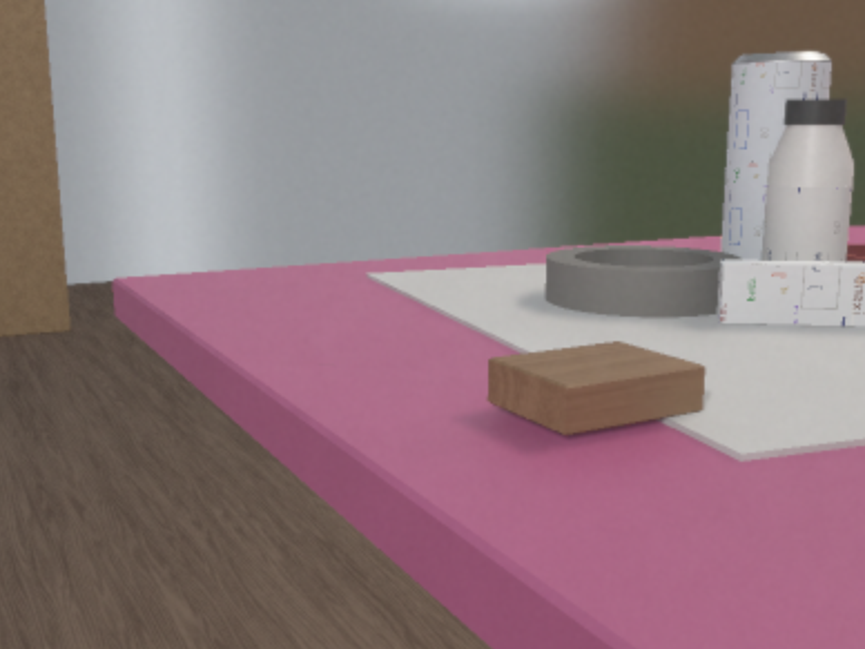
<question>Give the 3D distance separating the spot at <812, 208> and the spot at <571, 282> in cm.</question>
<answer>13 centimetres</answer>
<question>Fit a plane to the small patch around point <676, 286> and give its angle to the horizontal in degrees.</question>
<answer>90°</answer>
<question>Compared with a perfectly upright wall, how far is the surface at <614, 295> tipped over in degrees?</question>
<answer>0°</answer>
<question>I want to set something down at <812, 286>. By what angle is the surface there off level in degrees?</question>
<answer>90°</answer>
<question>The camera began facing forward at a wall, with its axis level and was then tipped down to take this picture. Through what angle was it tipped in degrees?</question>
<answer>11°</answer>
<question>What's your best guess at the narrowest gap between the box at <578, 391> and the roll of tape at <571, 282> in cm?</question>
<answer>14 centimetres</answer>
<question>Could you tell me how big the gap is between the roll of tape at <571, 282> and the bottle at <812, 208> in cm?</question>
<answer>1 centimetre</answer>
